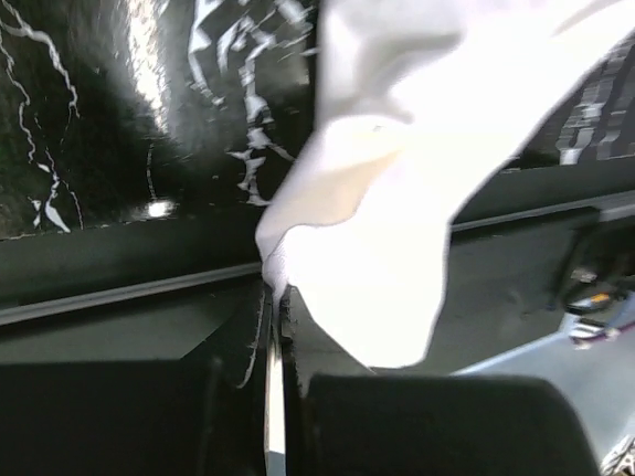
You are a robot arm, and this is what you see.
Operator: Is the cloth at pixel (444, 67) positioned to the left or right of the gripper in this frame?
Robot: right
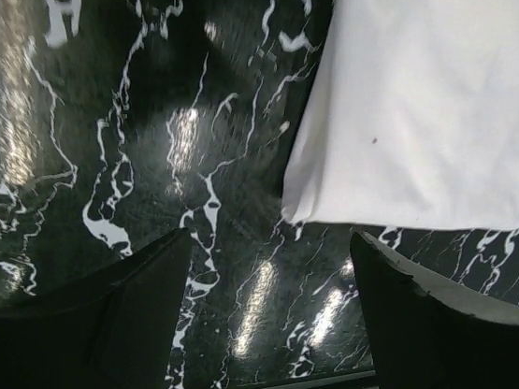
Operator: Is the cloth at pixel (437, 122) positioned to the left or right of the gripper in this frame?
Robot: right
